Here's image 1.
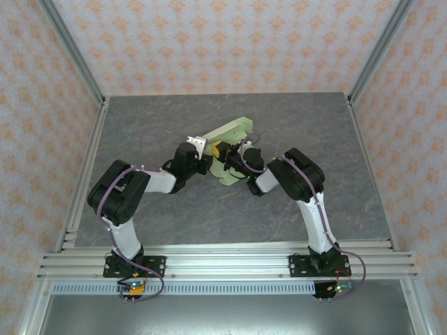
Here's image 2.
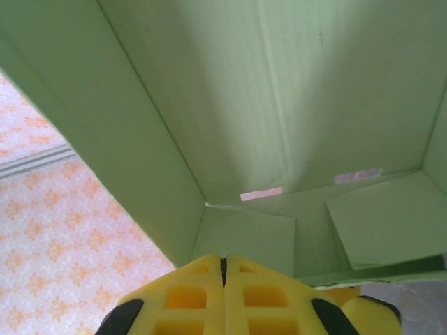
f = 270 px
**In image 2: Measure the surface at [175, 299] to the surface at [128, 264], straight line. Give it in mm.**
About 678 mm.

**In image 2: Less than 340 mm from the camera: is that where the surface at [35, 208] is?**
no

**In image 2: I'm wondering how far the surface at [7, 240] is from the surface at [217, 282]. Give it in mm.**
Around 929 mm, point to point.

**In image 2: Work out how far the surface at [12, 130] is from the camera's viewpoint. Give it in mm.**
It's roughly 632 mm from the lens.

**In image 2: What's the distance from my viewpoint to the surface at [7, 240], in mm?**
About 751 mm.

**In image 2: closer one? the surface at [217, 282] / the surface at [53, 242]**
The surface at [217, 282], by the look of it.

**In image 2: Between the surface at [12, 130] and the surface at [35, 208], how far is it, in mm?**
Looks like 241 mm.

